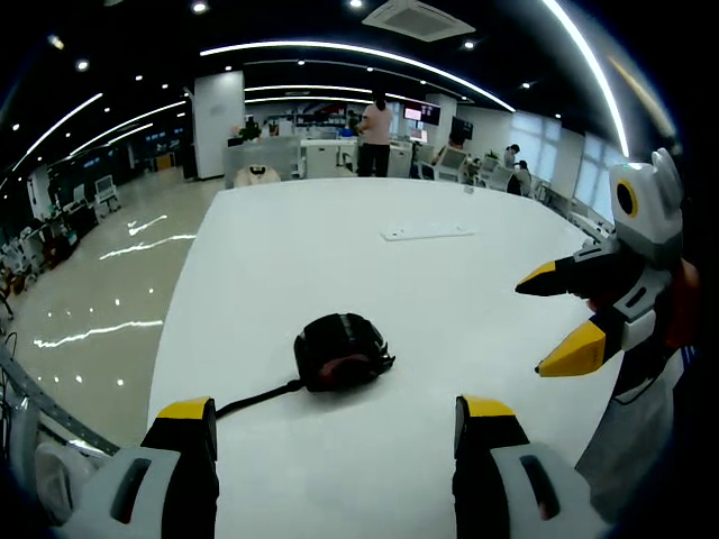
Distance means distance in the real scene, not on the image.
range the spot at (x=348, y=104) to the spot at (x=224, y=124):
331 centimeters
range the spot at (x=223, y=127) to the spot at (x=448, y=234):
557 centimeters
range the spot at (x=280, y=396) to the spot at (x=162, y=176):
688 centimeters
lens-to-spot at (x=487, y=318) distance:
34 centimeters
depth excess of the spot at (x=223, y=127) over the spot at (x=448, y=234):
334 centimeters
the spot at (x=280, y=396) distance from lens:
23 centimeters
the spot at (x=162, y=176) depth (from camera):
438 centimeters
